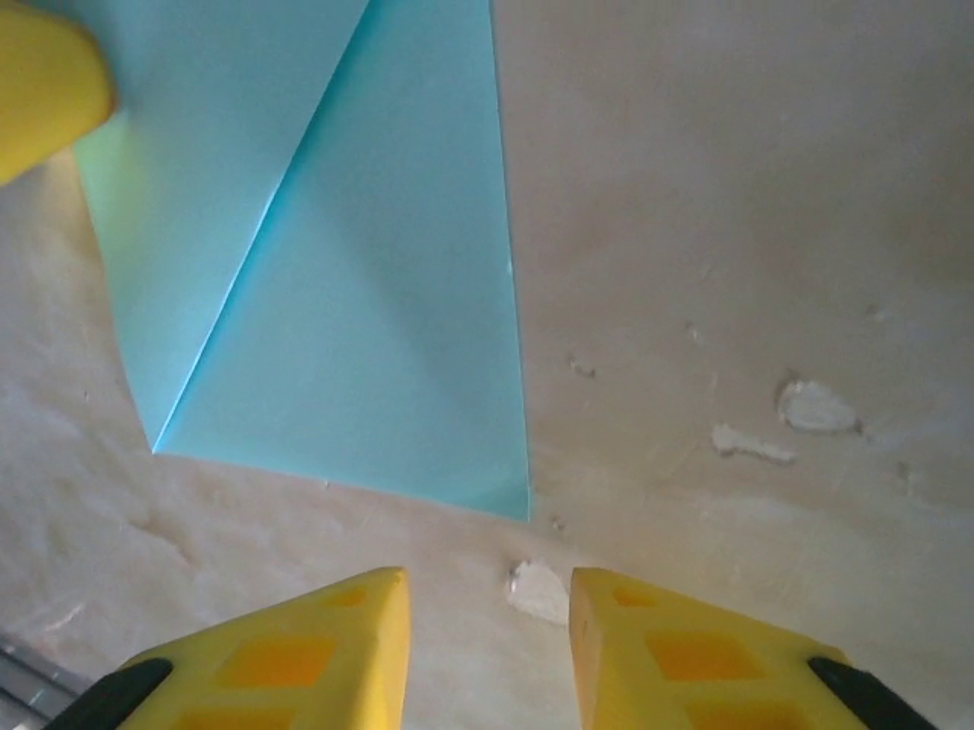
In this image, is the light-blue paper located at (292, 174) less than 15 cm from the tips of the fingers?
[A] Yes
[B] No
A

